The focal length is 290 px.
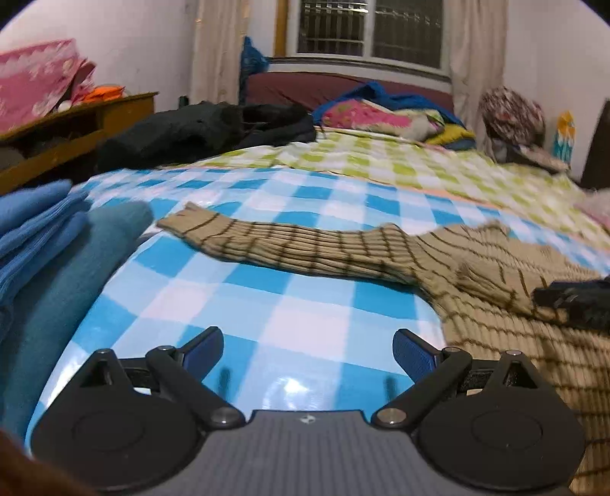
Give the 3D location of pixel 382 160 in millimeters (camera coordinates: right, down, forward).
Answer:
(191, -260, 661)

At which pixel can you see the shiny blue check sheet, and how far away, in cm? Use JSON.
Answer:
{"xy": [290, 305], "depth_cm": 21.7}

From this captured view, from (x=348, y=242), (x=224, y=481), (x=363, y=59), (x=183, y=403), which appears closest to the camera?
(x=224, y=481)

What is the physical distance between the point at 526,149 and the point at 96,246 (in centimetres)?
195.1

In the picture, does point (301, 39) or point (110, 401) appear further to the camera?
point (301, 39)

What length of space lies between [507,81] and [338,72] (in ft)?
4.568

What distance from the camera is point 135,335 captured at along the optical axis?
0.177 m

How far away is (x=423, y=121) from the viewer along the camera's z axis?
1.444 meters

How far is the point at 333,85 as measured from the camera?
5.623 ft

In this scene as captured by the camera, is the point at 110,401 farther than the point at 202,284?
No

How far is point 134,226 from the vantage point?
0.263 meters

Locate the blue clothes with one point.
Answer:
(42, 248)

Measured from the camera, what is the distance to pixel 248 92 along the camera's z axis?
1.897 metres

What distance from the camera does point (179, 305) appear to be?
20.7 cm

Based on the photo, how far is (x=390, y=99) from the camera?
5.218 ft

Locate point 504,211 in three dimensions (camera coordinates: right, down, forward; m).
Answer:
(0.410, -0.111, 0.478)

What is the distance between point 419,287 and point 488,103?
197.5 centimetres

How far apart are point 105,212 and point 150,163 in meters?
0.457

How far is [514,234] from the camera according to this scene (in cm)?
38.9
